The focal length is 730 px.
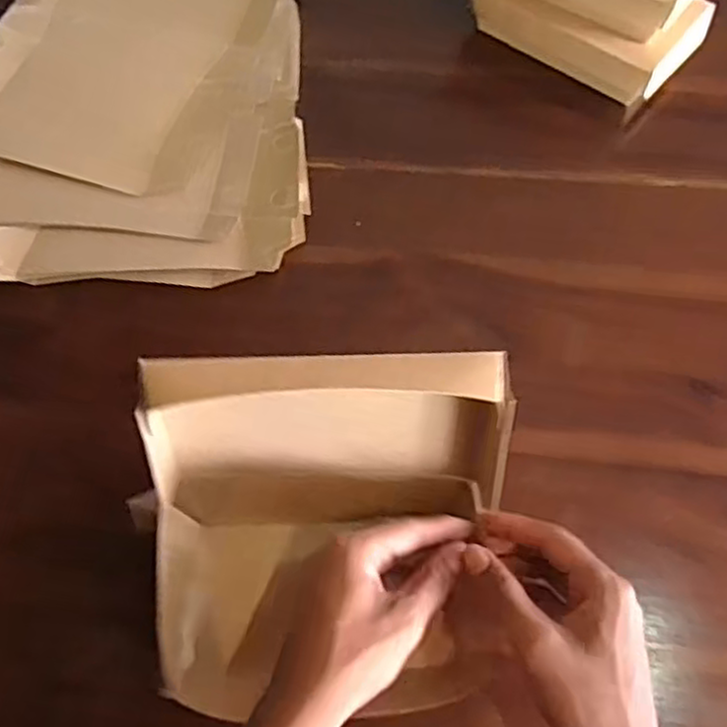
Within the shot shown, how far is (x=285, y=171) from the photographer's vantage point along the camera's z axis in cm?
58.4

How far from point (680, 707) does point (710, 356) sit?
0.227 m

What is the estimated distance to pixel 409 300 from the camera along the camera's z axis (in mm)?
557

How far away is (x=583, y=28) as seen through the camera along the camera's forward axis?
0.629m

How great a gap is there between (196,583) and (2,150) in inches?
16.03

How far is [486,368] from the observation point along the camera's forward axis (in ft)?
1.208

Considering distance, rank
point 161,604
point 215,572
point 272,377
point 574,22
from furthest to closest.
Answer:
point 574,22 → point 215,572 → point 161,604 → point 272,377

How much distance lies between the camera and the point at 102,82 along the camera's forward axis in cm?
69.6

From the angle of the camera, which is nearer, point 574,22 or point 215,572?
point 215,572

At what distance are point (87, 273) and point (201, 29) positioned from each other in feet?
1.135

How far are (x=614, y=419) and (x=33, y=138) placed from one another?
1.766ft

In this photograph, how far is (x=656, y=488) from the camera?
1.645ft

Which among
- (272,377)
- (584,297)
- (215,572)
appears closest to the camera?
(272,377)

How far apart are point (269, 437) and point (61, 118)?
420mm

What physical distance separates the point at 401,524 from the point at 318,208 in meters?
0.280

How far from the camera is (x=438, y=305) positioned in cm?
55.4

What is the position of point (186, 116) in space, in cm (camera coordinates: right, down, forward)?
(-15.4, -21.5, 62.4)

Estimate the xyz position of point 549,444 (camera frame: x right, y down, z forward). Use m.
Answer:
(0.124, 0.054, 0.493)

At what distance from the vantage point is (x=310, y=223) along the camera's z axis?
1.909 feet

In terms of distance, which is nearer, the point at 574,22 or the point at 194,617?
the point at 194,617

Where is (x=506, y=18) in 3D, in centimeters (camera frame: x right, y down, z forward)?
(12.9, -31.3, 65.7)

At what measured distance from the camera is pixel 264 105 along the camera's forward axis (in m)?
0.623

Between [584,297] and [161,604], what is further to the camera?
[584,297]
